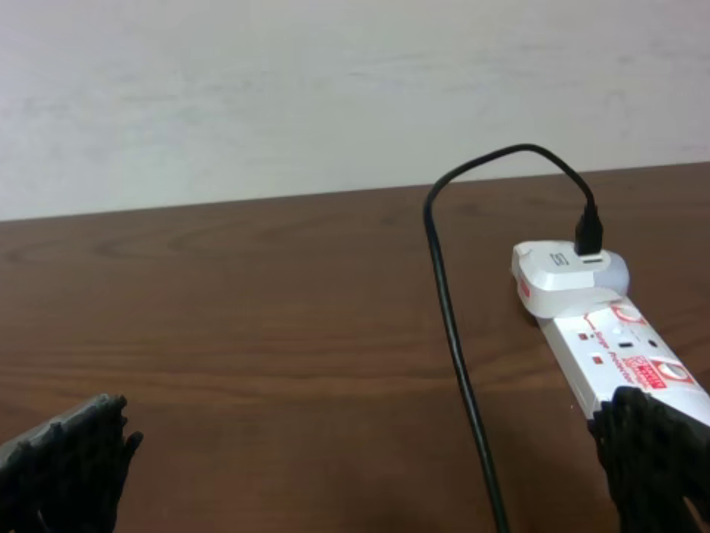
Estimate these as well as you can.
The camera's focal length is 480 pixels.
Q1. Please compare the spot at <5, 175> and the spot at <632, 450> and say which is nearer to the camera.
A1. In the depth comparison of the spot at <5, 175> and the spot at <632, 450>, the closer one is the spot at <632, 450>.

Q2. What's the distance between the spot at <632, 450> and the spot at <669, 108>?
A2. Measured in 3D, the distance from the spot at <632, 450> to the spot at <669, 108> is 63 centimetres.

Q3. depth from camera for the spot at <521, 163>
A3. From the lens, the spot at <521, 163> is about 61 centimetres away.

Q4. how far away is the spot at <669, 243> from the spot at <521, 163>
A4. The spot at <669, 243> lies at a distance from the spot at <521, 163> of about 22 centimetres.

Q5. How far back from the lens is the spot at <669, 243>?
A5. Seen from the camera, the spot at <669, 243> lies at a depth of 44 centimetres.

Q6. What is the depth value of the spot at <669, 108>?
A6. From where the picture was taken, the spot at <669, 108> is about 57 centimetres away.

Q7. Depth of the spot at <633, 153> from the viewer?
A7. Looking through the camera, the spot at <633, 153> is about 60 centimetres away.

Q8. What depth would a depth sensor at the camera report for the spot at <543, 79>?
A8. From the lens, the spot at <543, 79> is about 56 centimetres away.

